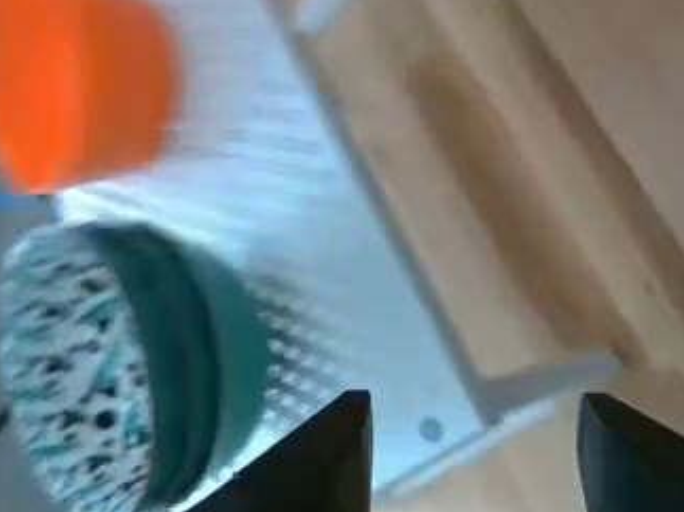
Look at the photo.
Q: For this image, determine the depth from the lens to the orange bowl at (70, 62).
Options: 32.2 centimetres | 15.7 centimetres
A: 32.2 centimetres
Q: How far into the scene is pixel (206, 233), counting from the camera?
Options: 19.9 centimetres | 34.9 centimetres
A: 34.9 centimetres
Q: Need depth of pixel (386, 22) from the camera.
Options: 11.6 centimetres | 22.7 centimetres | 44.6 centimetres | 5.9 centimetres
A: 44.6 centimetres
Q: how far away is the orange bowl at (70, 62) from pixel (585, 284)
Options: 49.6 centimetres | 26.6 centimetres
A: 26.6 centimetres
